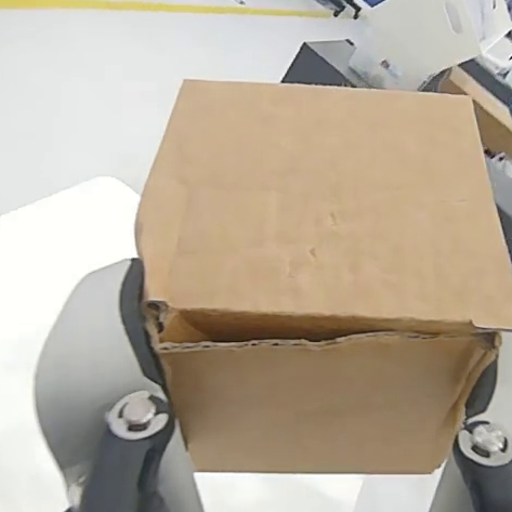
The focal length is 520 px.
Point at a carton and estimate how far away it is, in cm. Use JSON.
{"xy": [322, 236], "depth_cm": 10.5}
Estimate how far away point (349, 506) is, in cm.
67.3
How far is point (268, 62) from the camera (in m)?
3.950
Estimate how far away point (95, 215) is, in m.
0.765
